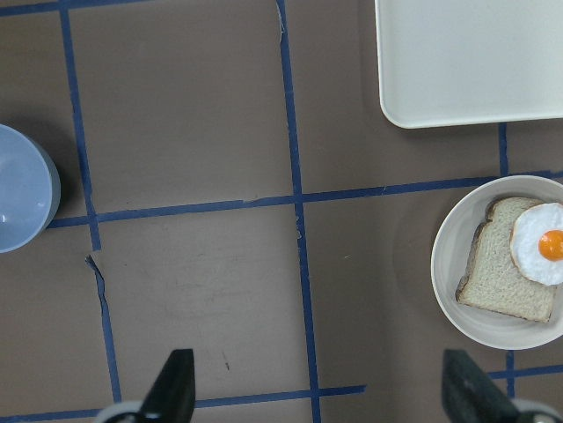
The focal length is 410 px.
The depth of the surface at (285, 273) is 48 cm.
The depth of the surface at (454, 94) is 46 cm.
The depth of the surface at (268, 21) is 45 cm.
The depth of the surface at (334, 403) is 50 cm.
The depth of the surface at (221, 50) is 46 cm.
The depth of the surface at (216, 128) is 47 cm.
